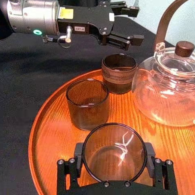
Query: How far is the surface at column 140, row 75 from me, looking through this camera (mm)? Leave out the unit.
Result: 269
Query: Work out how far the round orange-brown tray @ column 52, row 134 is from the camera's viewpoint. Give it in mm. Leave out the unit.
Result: 259
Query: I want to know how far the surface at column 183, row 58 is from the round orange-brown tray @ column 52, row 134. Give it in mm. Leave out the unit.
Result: 237
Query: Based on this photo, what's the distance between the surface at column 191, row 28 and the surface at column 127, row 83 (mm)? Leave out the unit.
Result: 300
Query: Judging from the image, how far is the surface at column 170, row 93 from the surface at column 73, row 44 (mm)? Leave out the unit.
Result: 388
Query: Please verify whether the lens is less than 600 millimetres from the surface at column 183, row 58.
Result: Yes.
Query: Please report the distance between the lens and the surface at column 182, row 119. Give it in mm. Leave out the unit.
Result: 236
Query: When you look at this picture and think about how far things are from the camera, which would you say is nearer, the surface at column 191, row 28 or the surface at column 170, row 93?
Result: surface at column 170, row 93
